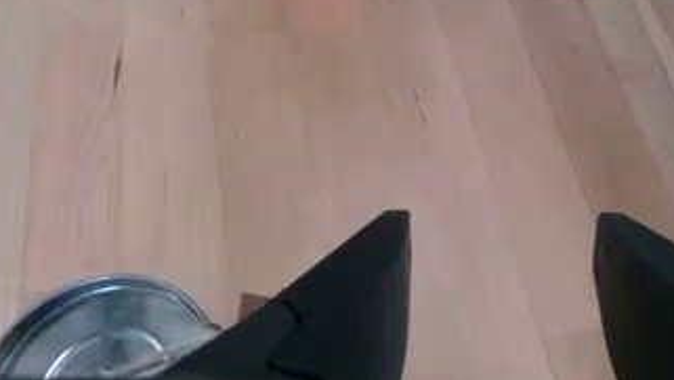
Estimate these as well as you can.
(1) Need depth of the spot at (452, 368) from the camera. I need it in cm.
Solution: That's 32.0 centimetres.
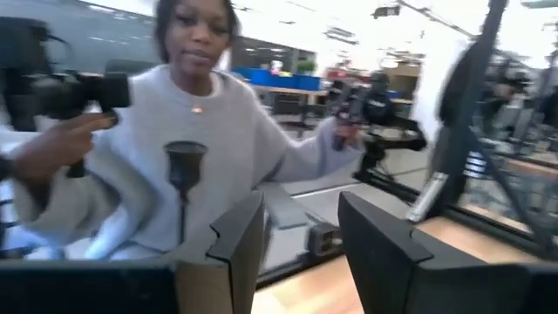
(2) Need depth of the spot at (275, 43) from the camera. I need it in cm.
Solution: That's 364.2 centimetres.
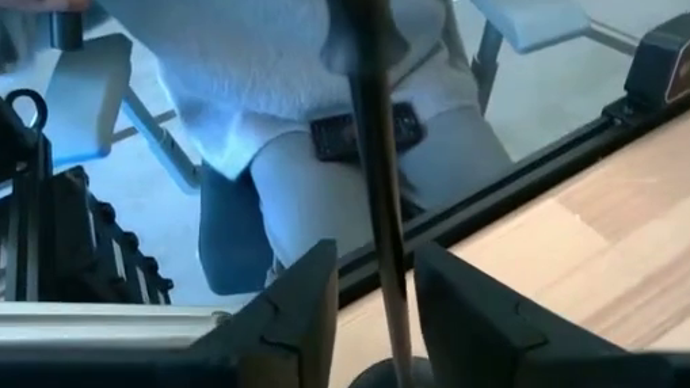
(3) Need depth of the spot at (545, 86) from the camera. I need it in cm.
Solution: That's 140.3 centimetres.
